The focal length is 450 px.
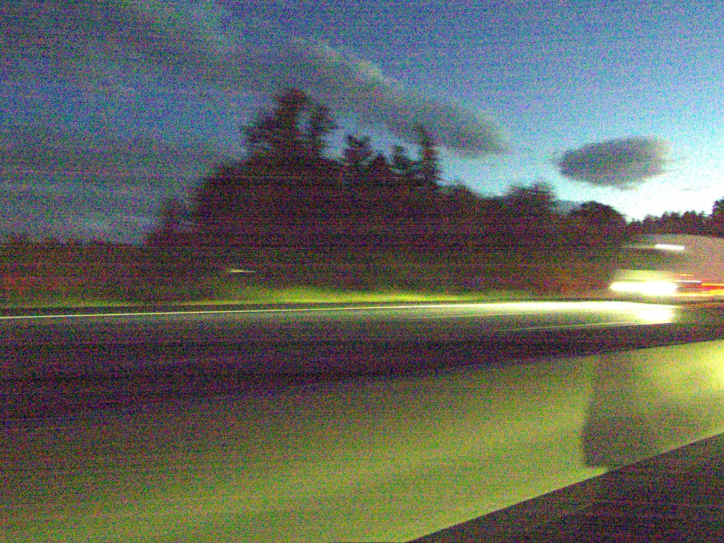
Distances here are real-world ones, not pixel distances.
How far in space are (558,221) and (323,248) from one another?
42825mm

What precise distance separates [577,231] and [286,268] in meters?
55.6

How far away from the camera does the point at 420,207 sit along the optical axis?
52753 mm

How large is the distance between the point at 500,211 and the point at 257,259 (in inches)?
1604

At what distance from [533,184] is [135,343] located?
65124 mm

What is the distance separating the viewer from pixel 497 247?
4948 cm

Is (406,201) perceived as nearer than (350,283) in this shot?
No

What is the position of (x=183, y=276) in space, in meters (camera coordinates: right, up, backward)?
(-9.45, -0.24, -24.06)

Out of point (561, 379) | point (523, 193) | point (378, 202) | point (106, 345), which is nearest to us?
point (561, 379)

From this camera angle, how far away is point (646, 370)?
3929 millimetres

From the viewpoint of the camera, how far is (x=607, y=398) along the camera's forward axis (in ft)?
11.7

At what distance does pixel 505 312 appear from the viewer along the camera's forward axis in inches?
710

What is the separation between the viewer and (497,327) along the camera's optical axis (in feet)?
42.7

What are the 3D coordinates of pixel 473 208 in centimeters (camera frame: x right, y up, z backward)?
(924, 500, -3636)

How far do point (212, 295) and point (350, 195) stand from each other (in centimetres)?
3104

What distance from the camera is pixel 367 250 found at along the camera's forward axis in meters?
37.3

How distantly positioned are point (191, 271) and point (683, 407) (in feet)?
78.6

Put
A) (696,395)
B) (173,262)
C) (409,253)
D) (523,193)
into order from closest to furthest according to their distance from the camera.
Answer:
(696,395)
(173,262)
(409,253)
(523,193)

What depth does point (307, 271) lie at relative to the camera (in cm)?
2750

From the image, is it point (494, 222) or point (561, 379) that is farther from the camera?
point (494, 222)

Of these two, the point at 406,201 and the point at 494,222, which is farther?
the point at 494,222

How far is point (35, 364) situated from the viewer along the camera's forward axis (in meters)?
7.39

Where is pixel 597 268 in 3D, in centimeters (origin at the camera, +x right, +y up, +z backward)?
(2293, 34, -4254)
